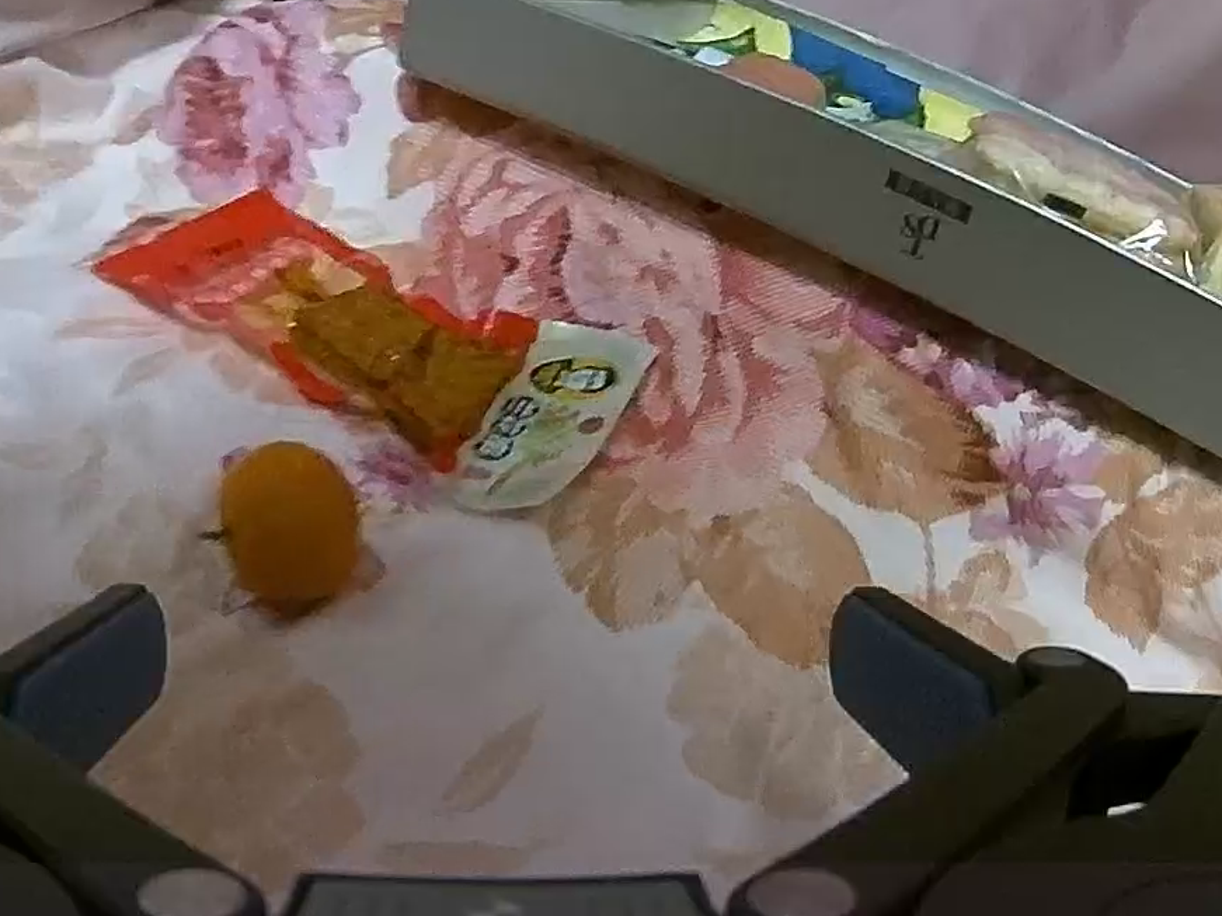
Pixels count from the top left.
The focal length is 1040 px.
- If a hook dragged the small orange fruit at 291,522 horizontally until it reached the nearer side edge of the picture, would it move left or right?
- Left.
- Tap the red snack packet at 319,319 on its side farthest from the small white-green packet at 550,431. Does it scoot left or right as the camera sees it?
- Right.
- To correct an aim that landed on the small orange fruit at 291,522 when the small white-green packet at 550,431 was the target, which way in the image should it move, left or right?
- Right.
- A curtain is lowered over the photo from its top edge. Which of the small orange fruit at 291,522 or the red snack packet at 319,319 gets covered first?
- The red snack packet.
